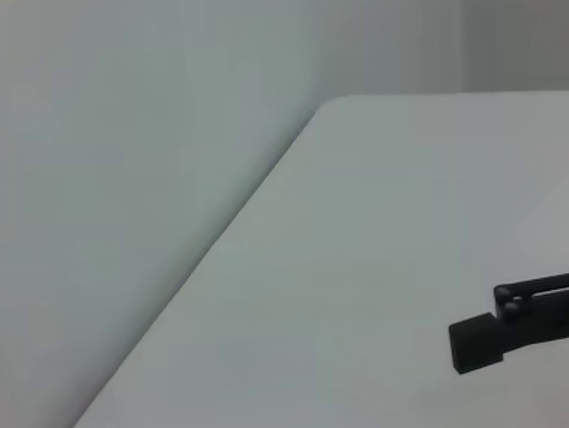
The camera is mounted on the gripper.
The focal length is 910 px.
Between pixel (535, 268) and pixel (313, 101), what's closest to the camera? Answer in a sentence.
For pixel (535, 268) versus pixel (313, 101), closer to the camera is pixel (535, 268).

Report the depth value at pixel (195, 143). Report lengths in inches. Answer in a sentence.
The z-distance from the camera to pixel (195, 143) is 24.4 inches.

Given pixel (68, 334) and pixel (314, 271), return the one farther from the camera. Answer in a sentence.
Comparing pixel (68, 334) with pixel (314, 271), the object at greater depth is pixel (314, 271).

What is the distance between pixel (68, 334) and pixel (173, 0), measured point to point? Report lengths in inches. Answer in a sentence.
The direct distance between pixel (68, 334) and pixel (173, 0) works out to 8.8 inches.

